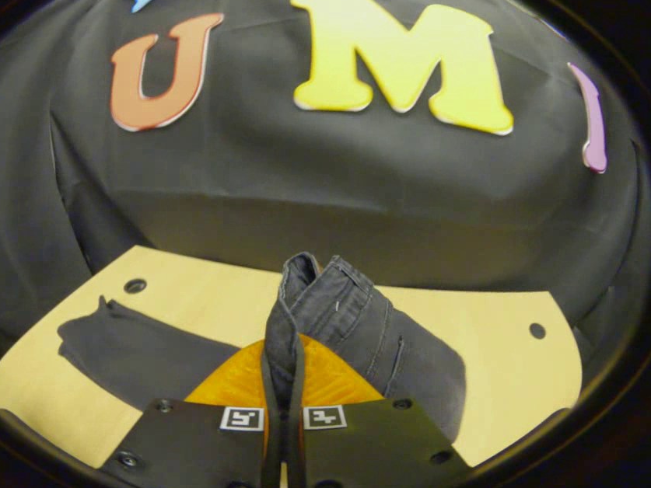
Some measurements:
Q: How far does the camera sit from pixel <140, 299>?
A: Roughly 38cm
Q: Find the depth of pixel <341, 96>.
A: Roughly 32cm
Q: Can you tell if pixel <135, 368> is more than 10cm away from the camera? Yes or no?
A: Yes
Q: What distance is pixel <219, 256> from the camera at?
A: Roughly 51cm
